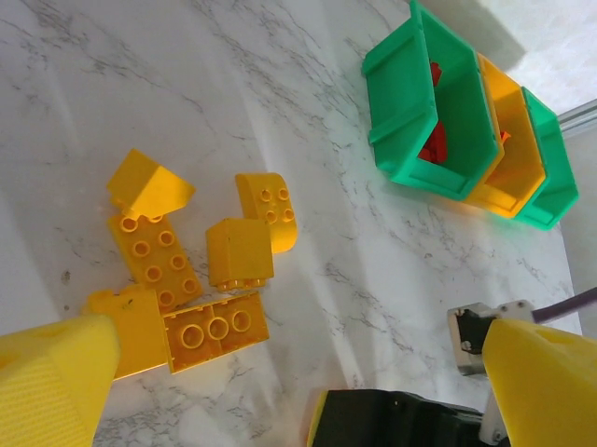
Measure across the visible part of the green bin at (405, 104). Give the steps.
Physical span ≈ 18.4 cm
Edge pixels: (405, 23), (445, 196)
Apparent span = √((445 - 405)² + (196 - 23)²) = 178 px
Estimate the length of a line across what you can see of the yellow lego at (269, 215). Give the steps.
Physical span ≈ 5.9 cm
Edge pixels: (259, 174), (278, 252)
Apparent span = √((278 - 259)² + (252 - 174)²) = 80 px
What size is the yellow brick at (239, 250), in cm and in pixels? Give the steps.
Physical span ≈ 4.3 cm
Edge pixels: (237, 219), (242, 288)
Apparent span = √((242 - 237)² + (288 - 219)²) = 69 px
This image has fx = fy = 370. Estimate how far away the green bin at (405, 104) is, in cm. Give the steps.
Depth = focal length · physical span / apparent span = 370 · 18.4 / 178 = 38.2 cm
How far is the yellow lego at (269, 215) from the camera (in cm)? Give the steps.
Depth = focal length · physical span / apparent span = 370 · 5.9 / 80 = 27.3 cm
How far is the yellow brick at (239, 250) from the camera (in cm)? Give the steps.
Depth = focal length · physical span / apparent span = 370 · 4.3 / 69 = 23.1 cm
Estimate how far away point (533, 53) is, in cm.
63.6
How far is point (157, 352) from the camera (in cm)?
18.4
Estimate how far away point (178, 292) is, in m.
0.217
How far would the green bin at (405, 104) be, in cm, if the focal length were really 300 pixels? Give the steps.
Depth = focal length · physical span / apparent span = 300 · 18.4 / 178 = 31.0 cm
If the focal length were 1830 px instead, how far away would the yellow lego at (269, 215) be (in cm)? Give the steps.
Depth = focal length · physical span / apparent span = 1830 · 5.9 / 80 = 135.0 cm
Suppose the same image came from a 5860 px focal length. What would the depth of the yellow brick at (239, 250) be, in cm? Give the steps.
Depth = focal length · physical span / apparent span = 5860 · 4.3 / 69 = 365.2 cm
